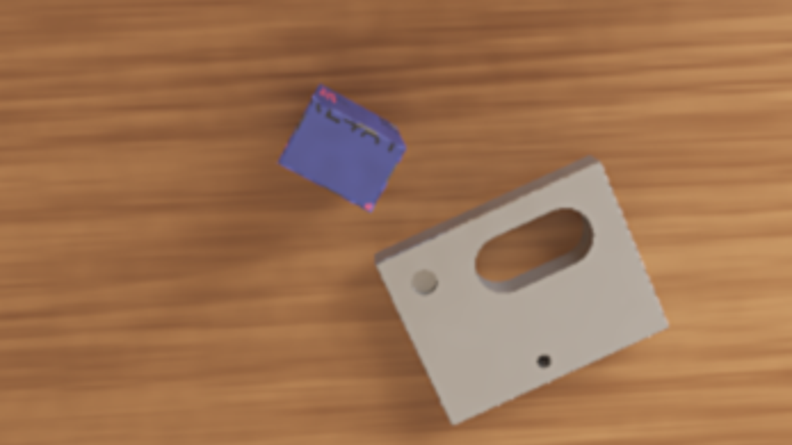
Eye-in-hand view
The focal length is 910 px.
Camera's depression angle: 77°
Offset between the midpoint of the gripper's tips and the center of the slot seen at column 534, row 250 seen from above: 8.2 cm
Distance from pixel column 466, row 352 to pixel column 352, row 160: 10.6 cm
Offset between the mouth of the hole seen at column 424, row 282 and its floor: 0.4 cm
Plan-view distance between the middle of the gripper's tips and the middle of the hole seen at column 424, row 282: 5.8 cm
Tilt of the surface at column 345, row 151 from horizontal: 0°
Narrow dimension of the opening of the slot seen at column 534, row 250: 2.3 cm
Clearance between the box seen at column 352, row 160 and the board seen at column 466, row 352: 2.8 cm
